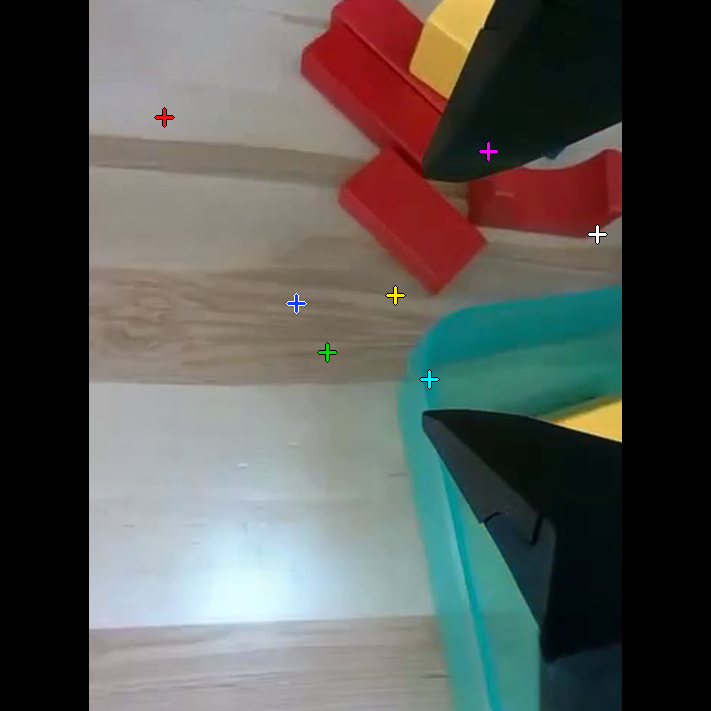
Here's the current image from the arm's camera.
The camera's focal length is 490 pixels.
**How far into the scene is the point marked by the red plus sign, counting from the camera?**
20.6 cm

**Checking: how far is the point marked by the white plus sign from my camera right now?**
22.8 cm

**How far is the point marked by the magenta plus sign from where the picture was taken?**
8.6 cm

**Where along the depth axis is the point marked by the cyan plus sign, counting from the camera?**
20.3 cm

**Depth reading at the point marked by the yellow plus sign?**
20.8 cm

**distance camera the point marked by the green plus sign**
20.0 cm

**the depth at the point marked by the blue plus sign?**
20.1 cm

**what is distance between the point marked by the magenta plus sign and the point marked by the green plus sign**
12.4 cm

